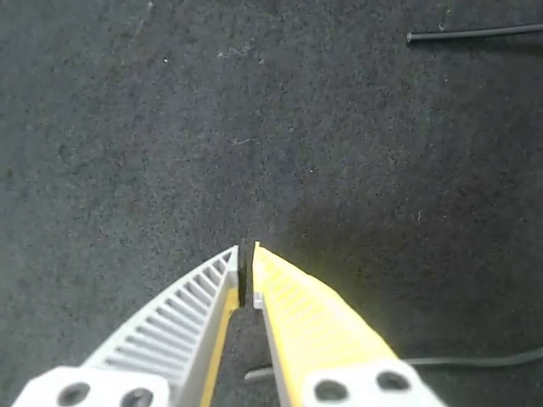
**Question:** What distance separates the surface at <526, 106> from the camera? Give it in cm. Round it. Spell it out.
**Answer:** fifteen centimetres

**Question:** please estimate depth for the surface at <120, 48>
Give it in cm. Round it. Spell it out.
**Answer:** sixteen centimetres

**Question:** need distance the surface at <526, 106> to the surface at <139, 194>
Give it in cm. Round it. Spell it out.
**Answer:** sixteen centimetres

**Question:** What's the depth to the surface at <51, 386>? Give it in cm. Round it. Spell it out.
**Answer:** seven centimetres

